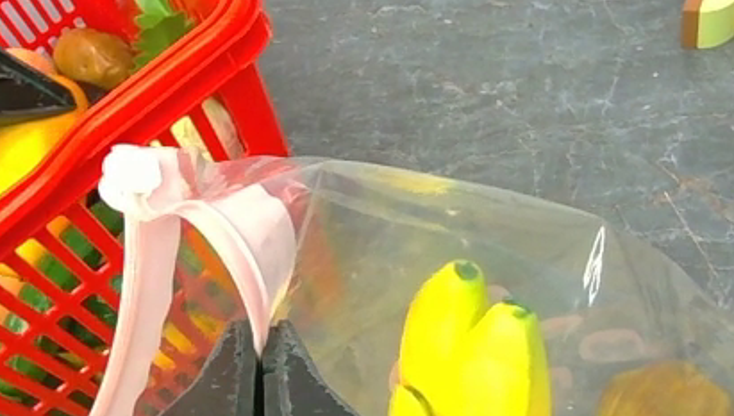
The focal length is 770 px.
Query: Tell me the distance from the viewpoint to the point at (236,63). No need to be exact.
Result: 30 cm
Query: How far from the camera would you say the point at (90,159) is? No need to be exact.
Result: 28 cm
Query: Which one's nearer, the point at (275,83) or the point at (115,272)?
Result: the point at (115,272)
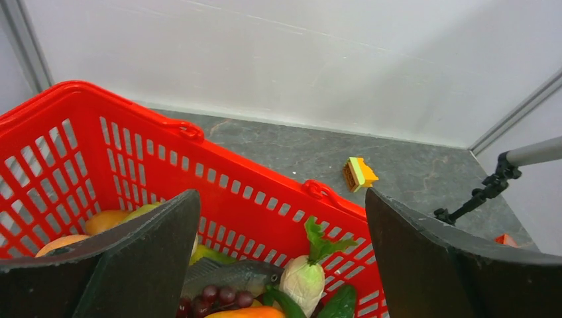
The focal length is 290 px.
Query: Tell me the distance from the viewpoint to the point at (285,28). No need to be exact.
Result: 57 cm
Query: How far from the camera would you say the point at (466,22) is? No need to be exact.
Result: 60 cm
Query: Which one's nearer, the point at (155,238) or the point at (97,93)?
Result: the point at (155,238)
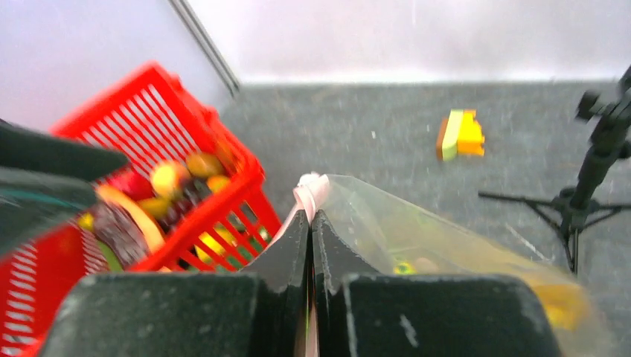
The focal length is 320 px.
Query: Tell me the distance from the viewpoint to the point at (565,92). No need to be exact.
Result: 51 cm
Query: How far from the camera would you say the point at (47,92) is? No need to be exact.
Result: 62 cm
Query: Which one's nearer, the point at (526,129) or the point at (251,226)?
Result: the point at (251,226)
